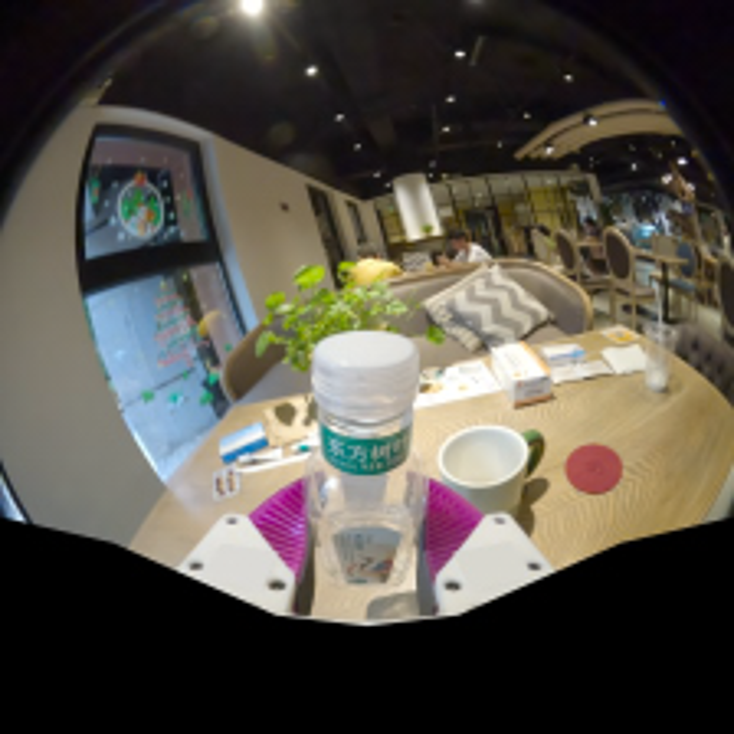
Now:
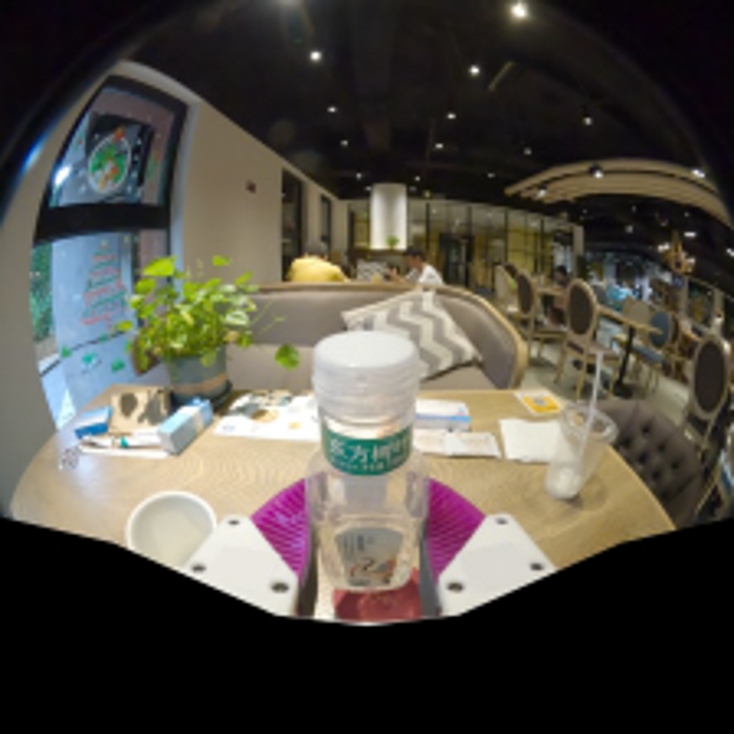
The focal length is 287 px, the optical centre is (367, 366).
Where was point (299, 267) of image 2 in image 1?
[359, 270]
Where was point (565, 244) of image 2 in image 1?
[583, 194]
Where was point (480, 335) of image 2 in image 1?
[547, 296]
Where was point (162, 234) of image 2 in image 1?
[216, 266]
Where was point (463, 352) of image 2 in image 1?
[539, 313]
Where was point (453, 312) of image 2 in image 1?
[520, 281]
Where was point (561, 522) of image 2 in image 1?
[663, 404]
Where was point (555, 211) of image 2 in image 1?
[565, 164]
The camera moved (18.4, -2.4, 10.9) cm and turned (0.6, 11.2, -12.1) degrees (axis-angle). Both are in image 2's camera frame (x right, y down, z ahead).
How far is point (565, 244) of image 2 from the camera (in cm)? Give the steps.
Same point in image 1: (583, 194)
Lens distortion: too large to triangulate
Depth ≈ 498.5 cm
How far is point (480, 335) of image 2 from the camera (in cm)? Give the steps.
Same point in image 1: (547, 296)
Lens distortion: too large to triangulate
Depth ≈ 124.4 cm
